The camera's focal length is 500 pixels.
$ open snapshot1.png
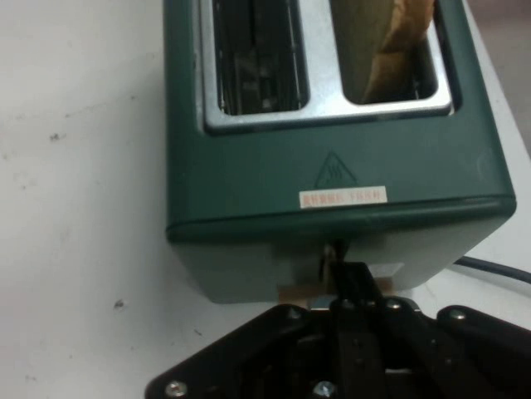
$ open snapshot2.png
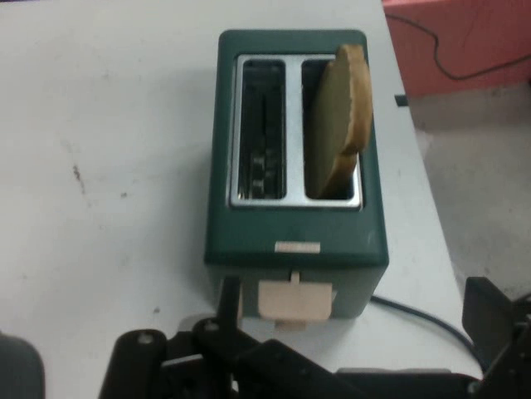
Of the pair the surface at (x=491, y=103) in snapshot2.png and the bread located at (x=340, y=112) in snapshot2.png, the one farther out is the surface at (x=491, y=103) in snapshot2.png.
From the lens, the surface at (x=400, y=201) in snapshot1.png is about 18 cm away.
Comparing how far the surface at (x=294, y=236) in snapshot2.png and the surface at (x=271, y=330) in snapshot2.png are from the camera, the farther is the surface at (x=271, y=330) in snapshot2.png.
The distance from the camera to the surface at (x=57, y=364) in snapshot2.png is 46 cm.
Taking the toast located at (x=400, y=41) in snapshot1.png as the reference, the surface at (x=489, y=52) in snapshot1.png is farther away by 86 cm.
